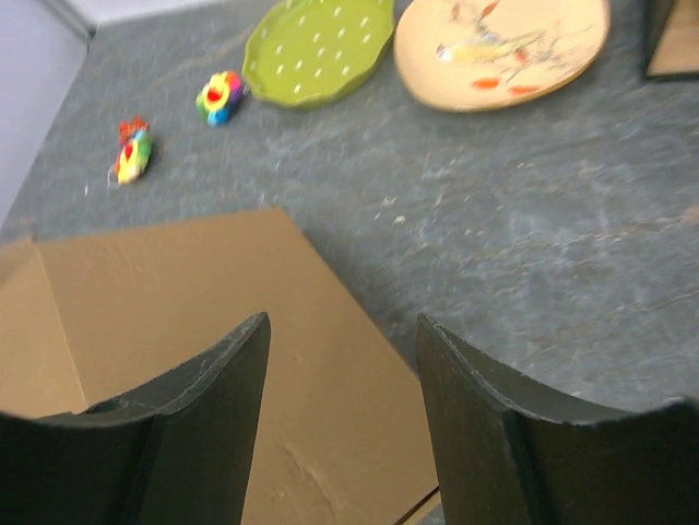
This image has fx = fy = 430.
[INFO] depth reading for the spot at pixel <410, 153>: 0.426 m
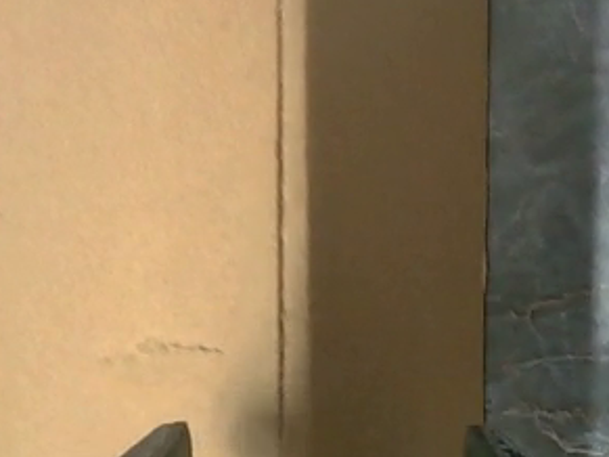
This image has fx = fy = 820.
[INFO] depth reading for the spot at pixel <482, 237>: 0.184 m
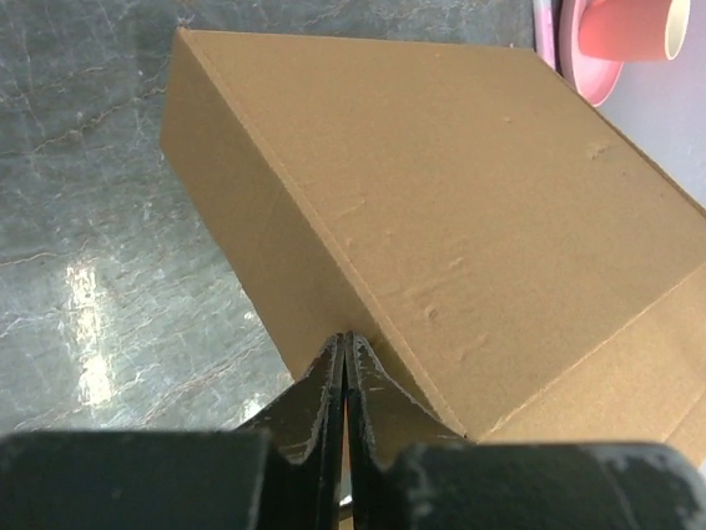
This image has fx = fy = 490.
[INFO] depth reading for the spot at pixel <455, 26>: 0.446 m
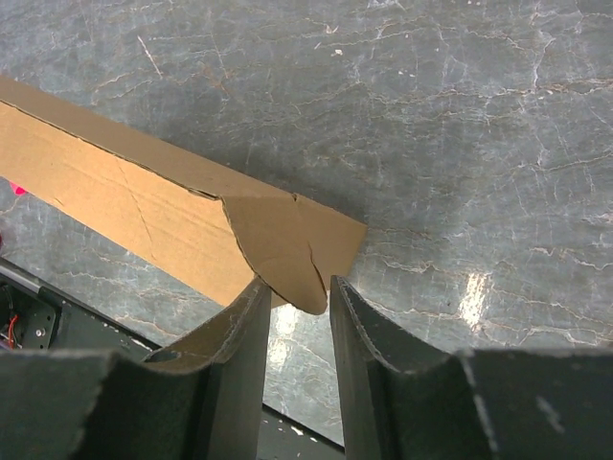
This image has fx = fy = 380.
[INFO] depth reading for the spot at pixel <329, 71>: 0.358 m
